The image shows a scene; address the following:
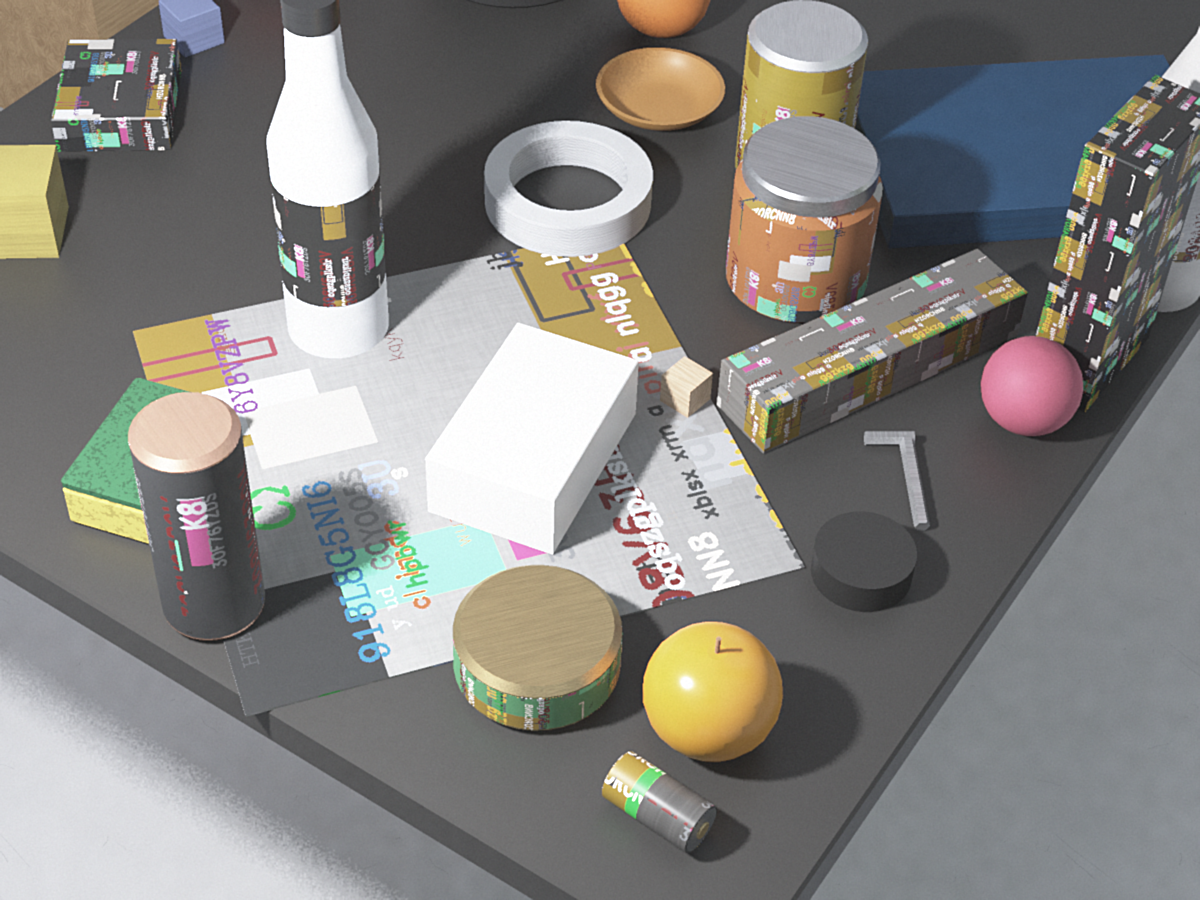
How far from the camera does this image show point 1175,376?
2.176 meters

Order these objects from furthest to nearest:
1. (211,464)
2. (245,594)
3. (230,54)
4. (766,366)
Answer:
(230,54), (766,366), (245,594), (211,464)

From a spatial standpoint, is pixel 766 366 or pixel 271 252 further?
pixel 271 252

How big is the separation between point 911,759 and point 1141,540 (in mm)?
375

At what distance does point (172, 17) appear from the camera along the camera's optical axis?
4.494ft

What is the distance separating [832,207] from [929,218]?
4.93 inches

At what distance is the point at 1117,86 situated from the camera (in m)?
1.347

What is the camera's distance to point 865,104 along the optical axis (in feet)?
4.345

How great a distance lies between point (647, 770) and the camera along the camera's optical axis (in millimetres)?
957

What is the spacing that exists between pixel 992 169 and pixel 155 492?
1.970ft

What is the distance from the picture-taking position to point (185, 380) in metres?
1.164

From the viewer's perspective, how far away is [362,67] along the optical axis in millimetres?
1382

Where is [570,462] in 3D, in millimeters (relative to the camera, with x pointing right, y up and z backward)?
(-16, -7, -1067)

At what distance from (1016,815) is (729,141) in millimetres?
747

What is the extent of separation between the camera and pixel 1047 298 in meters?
1.135

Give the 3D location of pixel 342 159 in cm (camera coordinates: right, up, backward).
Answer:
(-13.9, 15.6, -108.1)

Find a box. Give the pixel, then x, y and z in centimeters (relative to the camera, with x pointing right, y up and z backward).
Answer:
[988, 143], at (25.1, 19.8, -129.9)

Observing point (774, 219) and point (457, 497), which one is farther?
point (774, 219)
